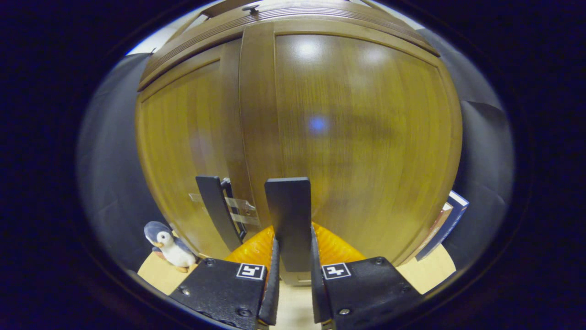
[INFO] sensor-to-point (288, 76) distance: 11 centimeters
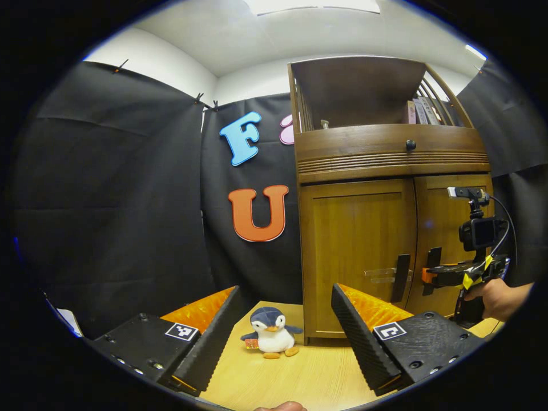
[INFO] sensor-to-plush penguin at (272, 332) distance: 37 centimeters
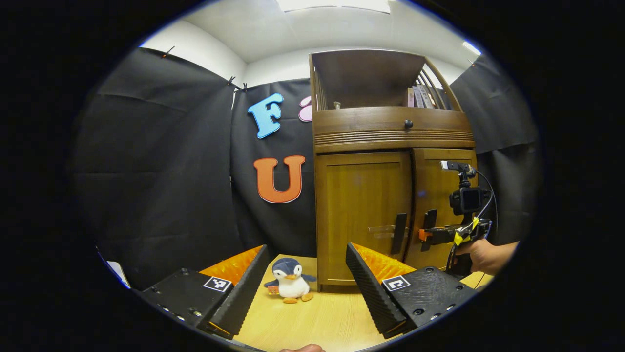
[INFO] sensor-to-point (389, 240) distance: 38 centimeters
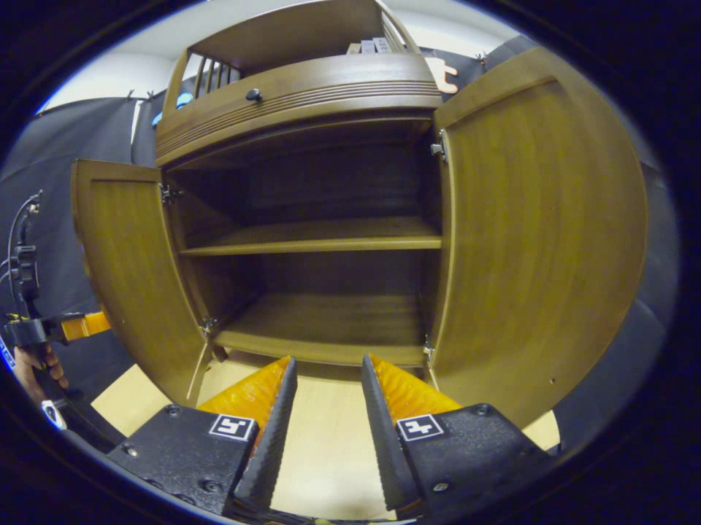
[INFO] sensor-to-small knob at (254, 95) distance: 26 centimeters
